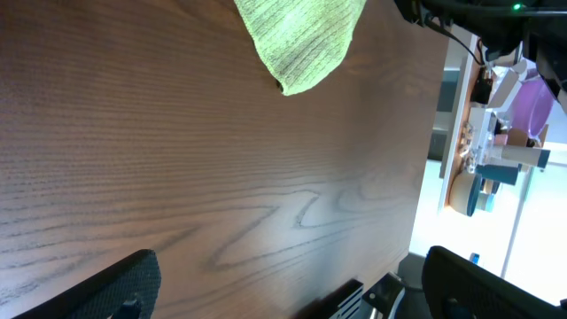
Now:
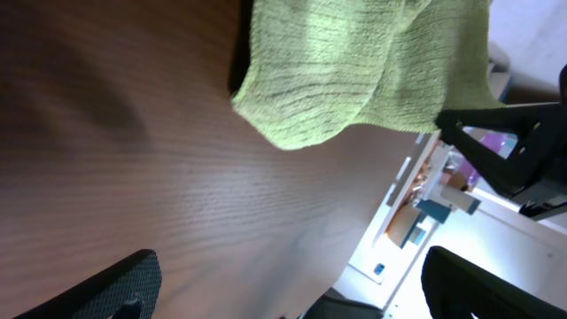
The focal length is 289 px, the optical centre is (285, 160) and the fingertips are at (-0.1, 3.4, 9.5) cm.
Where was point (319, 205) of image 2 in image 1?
[349, 163]
